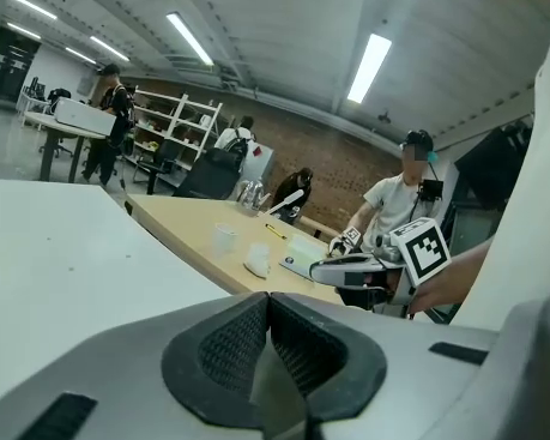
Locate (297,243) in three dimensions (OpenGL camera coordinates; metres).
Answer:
(0.078, -0.083, -0.620)

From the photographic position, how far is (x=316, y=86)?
8.817 ft

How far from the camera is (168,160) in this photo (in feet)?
9.022

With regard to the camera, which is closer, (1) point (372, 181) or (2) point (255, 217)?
(2) point (255, 217)

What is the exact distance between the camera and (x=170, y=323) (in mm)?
71

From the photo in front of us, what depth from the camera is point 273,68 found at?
258.3 cm

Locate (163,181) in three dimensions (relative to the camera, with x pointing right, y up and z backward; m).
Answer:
(-2.375, 0.793, -3.409)

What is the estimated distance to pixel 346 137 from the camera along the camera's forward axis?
3262 millimetres

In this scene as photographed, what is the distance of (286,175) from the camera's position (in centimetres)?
352.9

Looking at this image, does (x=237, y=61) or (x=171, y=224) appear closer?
(x=171, y=224)

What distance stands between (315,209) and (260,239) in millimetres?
2868

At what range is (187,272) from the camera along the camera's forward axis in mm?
342

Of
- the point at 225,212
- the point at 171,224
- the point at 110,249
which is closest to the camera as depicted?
the point at 110,249

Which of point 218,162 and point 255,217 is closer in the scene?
point 255,217

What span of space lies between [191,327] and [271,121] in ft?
13.099

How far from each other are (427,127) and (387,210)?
2628 millimetres

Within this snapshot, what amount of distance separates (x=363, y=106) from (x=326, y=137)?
922mm

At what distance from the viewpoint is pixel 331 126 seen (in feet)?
10.778

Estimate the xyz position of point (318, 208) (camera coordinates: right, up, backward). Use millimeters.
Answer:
(841, 228, -3485)

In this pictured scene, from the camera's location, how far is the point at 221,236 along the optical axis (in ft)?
1.519

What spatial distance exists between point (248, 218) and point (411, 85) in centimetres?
265.4

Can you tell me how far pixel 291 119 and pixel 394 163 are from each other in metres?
2.275

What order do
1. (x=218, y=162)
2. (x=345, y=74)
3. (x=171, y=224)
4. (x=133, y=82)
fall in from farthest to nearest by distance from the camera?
(x=133, y=82)
(x=345, y=74)
(x=218, y=162)
(x=171, y=224)
